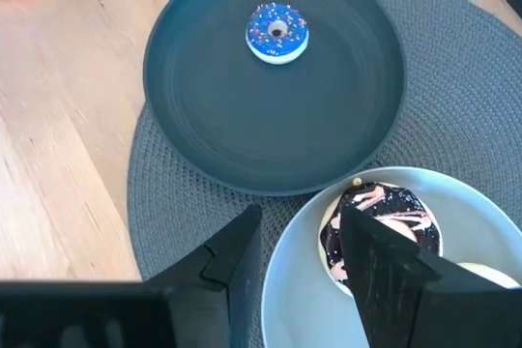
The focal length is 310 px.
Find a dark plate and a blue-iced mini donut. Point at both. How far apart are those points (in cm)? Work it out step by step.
Dark plate: pixel (188, 136), depth ≈ 23.6 cm
Blue-iced mini donut: pixel (276, 32), depth ≈ 24.7 cm
Difference across the image ≈ 10.7 cm
Depth difference = 24.7 − 23.6 = 1.1 cm
Straight-line distance = √(difference across the image² + depth difference²) = √(10.7² + 1.1²) = 10.8 cm
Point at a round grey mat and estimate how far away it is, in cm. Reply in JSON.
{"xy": [449, 127], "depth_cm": 25.7}
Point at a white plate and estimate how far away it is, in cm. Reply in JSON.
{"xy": [507, 222], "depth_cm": 21.9}
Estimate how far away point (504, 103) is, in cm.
26.2
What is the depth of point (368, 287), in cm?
8.2
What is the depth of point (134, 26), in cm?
27.0
